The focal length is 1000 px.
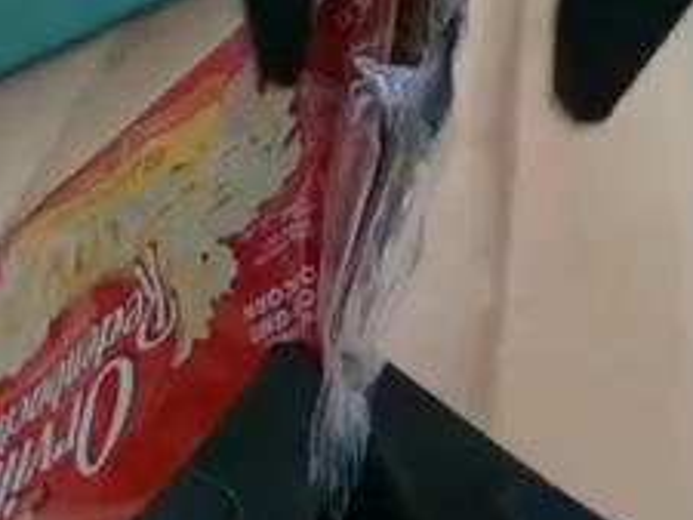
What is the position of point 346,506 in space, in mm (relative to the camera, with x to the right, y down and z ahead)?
(0, 22, 89)

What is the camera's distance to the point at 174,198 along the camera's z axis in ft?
0.509

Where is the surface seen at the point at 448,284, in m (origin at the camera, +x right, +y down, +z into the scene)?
(0.024, 0.006, 0.250)

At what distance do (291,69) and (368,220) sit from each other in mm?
25

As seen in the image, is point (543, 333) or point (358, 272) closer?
point (358, 272)

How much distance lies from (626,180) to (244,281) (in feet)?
0.567

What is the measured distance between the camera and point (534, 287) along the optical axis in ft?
0.814

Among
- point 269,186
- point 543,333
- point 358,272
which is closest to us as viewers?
point 358,272

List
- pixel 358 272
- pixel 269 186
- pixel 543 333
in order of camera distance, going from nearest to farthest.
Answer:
pixel 358 272 < pixel 269 186 < pixel 543 333

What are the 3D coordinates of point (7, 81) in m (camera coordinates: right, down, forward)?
(-0.114, -0.060, 0.322)

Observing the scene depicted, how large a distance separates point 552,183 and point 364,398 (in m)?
0.195

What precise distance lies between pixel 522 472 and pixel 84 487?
8.0 centimetres

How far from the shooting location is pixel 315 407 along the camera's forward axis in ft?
0.288

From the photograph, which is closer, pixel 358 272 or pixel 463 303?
pixel 358 272

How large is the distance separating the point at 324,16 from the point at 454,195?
141 millimetres

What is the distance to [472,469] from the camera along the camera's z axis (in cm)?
7.7

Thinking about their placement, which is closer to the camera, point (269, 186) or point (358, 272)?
point (358, 272)

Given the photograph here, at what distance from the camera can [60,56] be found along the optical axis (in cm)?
33.1

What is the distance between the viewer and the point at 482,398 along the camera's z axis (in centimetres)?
22.6

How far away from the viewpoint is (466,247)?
258 mm

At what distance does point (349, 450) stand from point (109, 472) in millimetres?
60

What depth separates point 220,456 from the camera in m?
0.076

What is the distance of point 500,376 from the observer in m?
0.229
